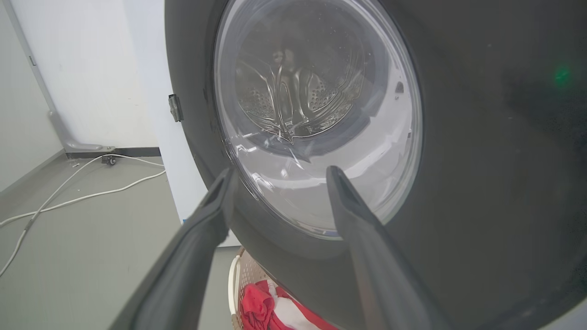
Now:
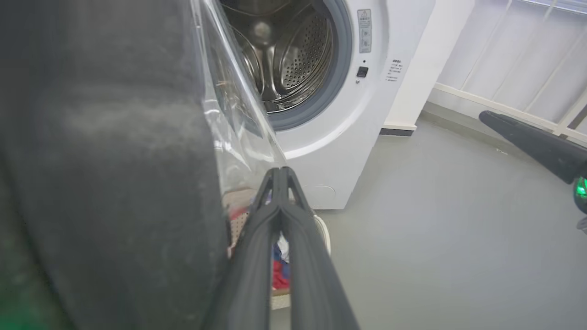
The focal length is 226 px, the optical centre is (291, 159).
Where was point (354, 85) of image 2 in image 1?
[394, 101]
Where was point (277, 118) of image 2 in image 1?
[314, 144]
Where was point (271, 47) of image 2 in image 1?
[296, 73]
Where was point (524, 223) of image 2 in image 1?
out of view
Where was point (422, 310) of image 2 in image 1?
out of view
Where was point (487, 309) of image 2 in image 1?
out of view
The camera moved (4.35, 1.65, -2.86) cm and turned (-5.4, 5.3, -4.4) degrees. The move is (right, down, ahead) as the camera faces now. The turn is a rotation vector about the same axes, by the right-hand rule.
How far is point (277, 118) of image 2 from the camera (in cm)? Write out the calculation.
In image 1: (314, 144)
Lens distortion: small
With the camera's turn undone = (314, 144) rotated by (5.4, -5.3, 4.4) degrees = (295, 124)
Parallax in x = 295 - 277 = 18 px
Pixels from centre = 295 - 291 = 4 px
Depth = (focal length · move right - pixels from centre · move ahead) / parallax = (226 · 4.35 - 4 · (-2.86)) / 18 = (983.1 - (-11.44)) / 18 = 994.54 / 18 = 55.3 cm
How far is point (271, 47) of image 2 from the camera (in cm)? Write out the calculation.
In image 1: (296, 73)
Lens distortion: small
With the camera's turn undone = (296, 73) rotated by (5.4, -5.3, 4.4) degrees = (283, 47)
Parallax in x = 283 - 271 = 12 px
Pixels from centre = 283 - 291 = -8 px
Depth = (focal length · move right - pixels from centre · move ahead) / parallax = (226 · 4.35 - (-8) · (-2.86)) / 12 = (983.1 - 22.88) / 12 = 960.22 / 12 = 80.0 cm
